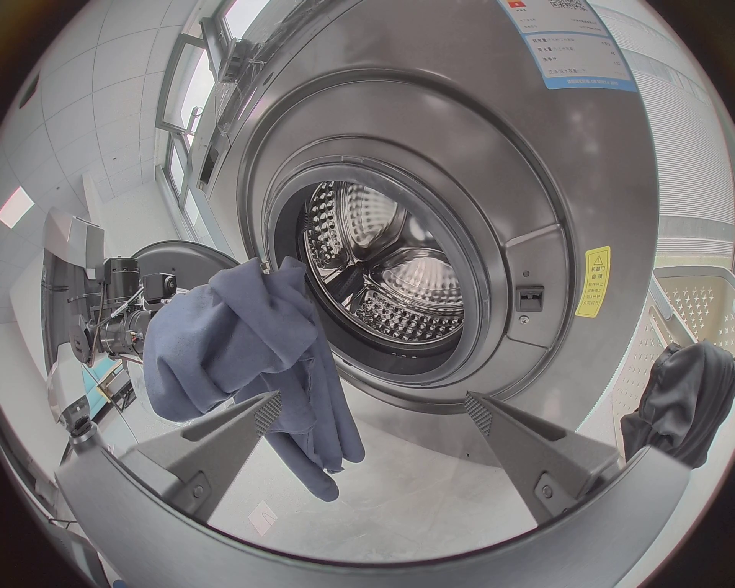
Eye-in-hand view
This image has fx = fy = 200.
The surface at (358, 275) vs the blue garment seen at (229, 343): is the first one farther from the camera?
Yes
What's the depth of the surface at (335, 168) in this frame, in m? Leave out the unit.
0.156
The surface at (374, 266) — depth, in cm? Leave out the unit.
59.8
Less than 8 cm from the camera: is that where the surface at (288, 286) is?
No
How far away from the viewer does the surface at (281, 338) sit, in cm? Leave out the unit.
14.0
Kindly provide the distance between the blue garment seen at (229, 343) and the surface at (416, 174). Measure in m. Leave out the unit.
0.184
